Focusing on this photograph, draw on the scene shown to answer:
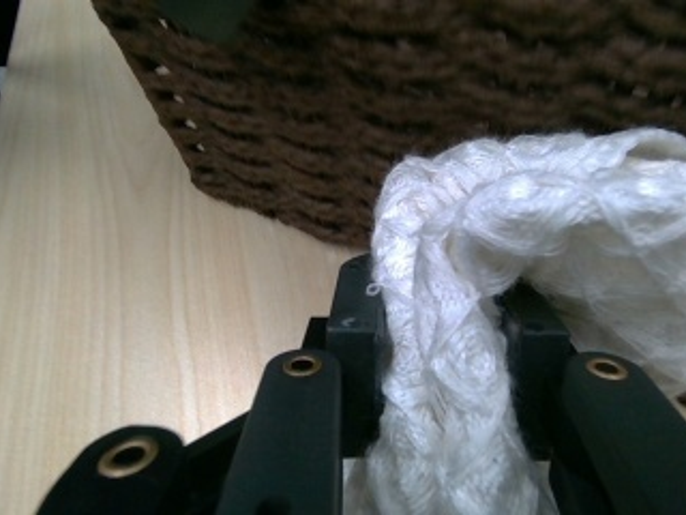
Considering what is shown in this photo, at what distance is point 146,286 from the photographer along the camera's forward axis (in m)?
0.176

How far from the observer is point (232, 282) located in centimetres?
17.3

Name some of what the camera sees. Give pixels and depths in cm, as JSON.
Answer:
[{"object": "cloth", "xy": [590, 215], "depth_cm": 6.5}, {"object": "basket wall", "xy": [464, 86], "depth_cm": 8.7}]

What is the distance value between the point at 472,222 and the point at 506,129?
0.053 feet

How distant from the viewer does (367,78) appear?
0.098m

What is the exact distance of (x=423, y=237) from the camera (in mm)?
82

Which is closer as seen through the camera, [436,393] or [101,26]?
[436,393]

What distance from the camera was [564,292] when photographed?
0.260ft

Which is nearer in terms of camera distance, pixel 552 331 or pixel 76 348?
pixel 552 331

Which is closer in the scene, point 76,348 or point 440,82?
point 440,82

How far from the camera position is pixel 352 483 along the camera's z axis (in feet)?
0.265

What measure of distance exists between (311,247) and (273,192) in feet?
0.087

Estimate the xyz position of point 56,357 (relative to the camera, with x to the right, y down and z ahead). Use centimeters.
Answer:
(-9.6, 3.4, 16.5)

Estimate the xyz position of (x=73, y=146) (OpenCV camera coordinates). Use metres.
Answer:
(-0.121, -0.050, 0.220)

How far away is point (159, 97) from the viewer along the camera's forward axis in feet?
0.511

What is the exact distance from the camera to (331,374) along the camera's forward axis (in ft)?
0.224

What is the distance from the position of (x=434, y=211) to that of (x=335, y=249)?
0.094 metres

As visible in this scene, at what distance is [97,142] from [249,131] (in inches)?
4.54
